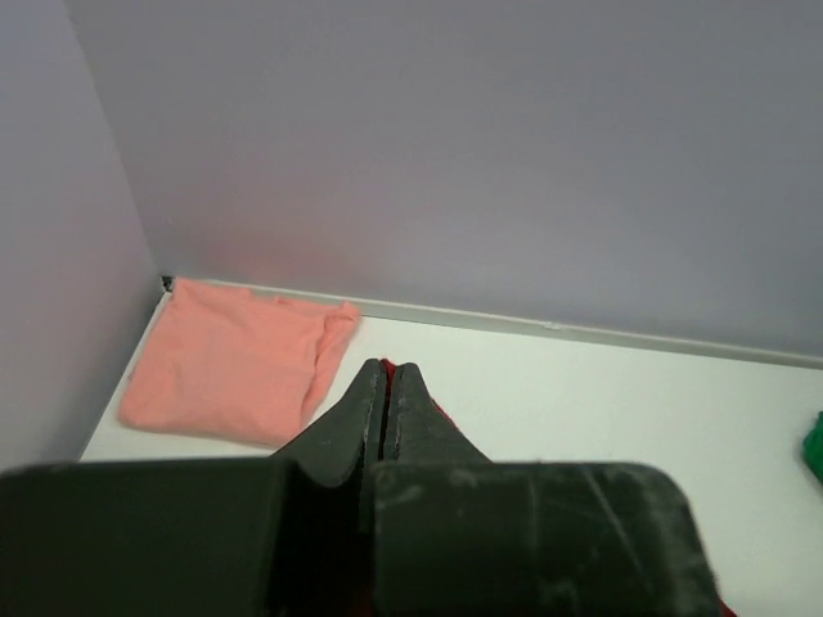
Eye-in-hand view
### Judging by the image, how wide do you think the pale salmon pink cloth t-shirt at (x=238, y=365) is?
0.237 m.

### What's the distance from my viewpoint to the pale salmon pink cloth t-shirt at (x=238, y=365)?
0.639 m.

